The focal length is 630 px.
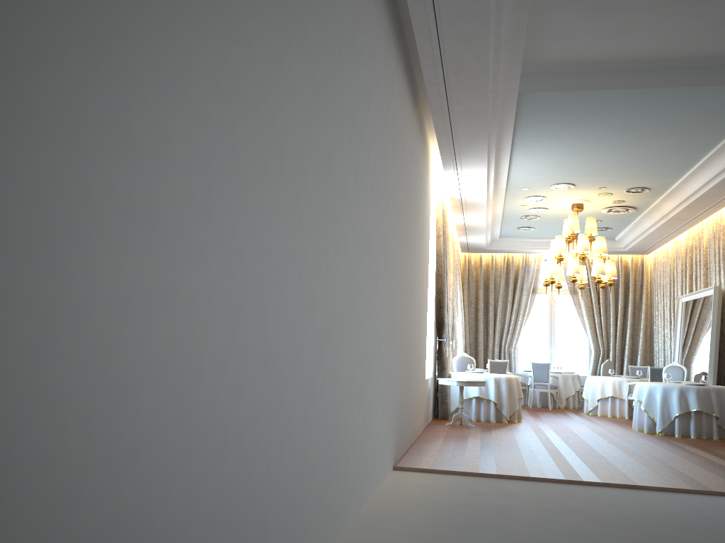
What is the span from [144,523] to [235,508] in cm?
67

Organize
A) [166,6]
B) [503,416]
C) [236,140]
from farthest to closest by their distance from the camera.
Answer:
1. [503,416]
2. [236,140]
3. [166,6]

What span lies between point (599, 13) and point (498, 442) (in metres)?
5.50

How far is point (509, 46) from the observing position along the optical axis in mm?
6301

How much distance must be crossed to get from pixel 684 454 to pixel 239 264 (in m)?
7.85

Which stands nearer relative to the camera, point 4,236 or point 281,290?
point 4,236

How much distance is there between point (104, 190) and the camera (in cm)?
149

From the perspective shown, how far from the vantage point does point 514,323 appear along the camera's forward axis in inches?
676

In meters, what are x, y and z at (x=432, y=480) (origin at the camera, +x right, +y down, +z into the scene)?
(0.67, 2.00, 6.00)

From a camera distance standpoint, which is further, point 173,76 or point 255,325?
point 255,325

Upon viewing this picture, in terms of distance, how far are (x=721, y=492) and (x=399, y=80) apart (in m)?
5.02

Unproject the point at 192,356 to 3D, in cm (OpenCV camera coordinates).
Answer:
(-53, 27, 196)

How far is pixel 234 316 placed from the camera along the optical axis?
2285mm

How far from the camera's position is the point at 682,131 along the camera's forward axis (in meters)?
8.56

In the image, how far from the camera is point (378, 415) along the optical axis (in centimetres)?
548

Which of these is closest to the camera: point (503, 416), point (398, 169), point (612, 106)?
point (398, 169)

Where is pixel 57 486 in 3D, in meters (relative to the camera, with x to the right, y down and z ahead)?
(-0.65, 0.46, 1.35)

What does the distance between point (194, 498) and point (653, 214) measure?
514 inches

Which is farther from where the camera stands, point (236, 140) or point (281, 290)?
point (281, 290)

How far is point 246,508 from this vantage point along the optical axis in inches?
95.9

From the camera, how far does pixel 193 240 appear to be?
1.95 metres

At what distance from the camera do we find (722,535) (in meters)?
4.48

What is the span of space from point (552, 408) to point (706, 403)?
5159mm
